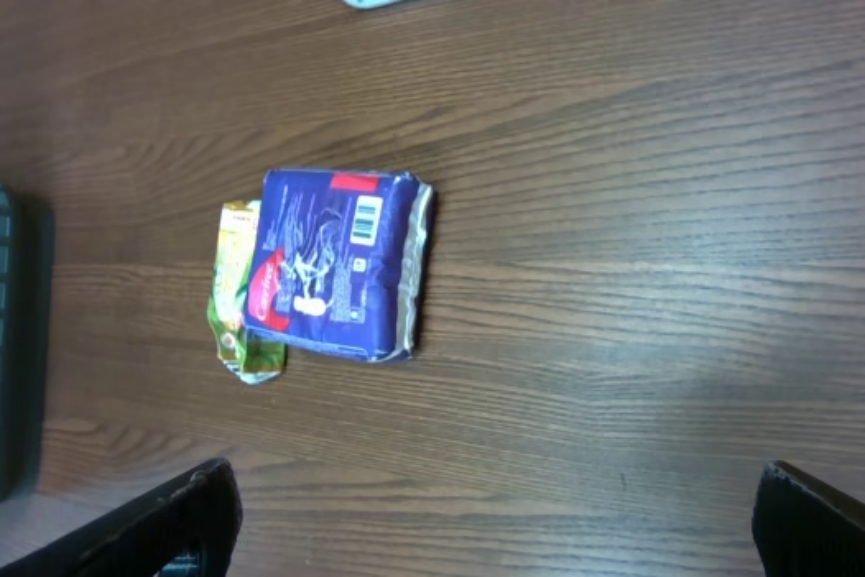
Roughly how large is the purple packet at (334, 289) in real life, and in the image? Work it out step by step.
Physical size: about 12.7 cm
Edge pixels: (325, 353), (351, 172)
Size in pixels = sqrt((351 - 325)^2 + (353 - 172)^2) = 183 px
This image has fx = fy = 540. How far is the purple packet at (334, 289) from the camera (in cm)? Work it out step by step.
Depth = focal length * physical size / size in pixels = 540 * 12.7 / 183 = 37.5 cm
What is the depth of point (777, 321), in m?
0.318
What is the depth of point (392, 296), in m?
0.366
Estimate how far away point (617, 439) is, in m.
0.348
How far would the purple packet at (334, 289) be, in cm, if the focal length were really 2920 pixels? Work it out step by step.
Depth = focal length * physical size / size in pixels = 2920 * 12.7 / 183 = 202.6 cm
